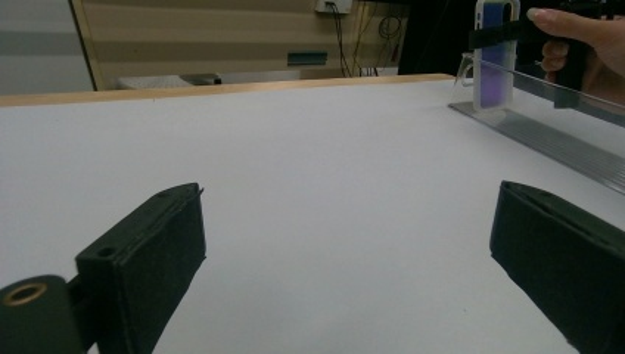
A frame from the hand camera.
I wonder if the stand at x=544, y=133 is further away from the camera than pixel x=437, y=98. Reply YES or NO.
NO
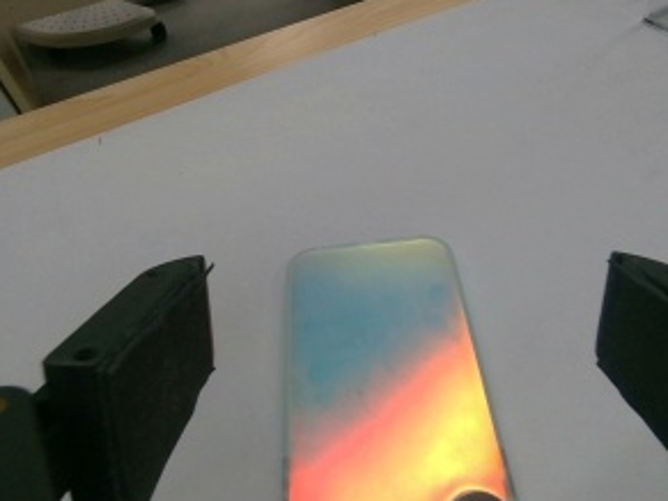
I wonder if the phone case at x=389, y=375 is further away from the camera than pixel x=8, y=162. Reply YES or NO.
NO
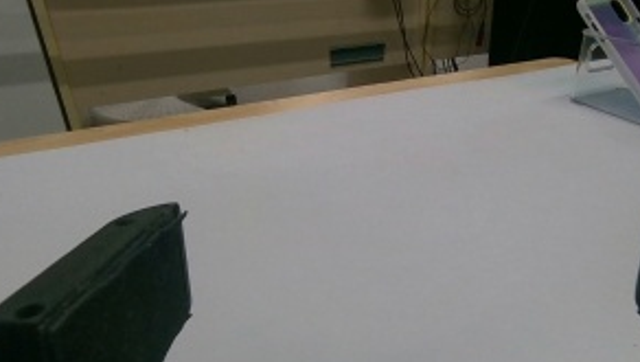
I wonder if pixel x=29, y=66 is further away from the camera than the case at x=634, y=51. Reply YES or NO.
YES
